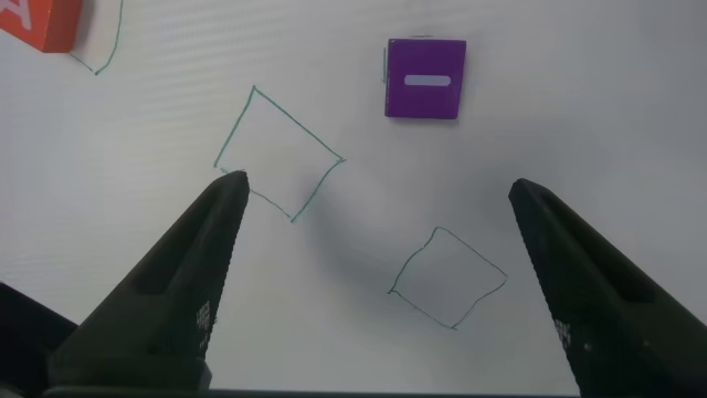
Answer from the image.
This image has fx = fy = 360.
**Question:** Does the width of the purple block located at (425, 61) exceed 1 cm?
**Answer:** yes

